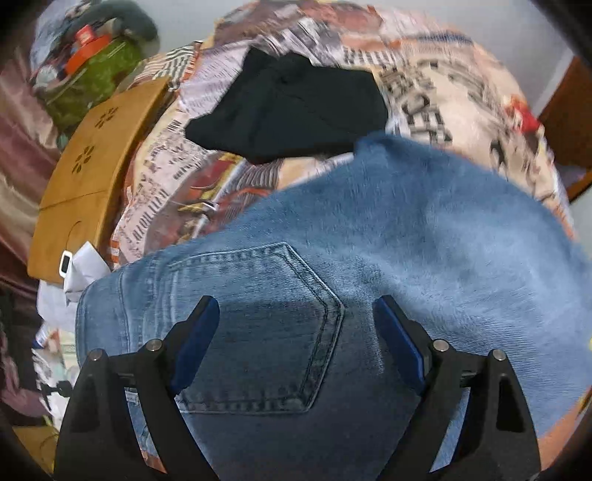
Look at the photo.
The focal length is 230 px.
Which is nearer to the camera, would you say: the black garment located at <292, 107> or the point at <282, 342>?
It looks like the point at <282, 342> is nearer.
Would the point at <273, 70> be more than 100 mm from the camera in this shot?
Yes
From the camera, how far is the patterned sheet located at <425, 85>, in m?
I'd say 0.227 m.
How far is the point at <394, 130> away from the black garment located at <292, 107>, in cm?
~15.8 cm
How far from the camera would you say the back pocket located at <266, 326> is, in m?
The depth is 0.123 m.
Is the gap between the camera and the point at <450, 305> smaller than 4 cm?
No
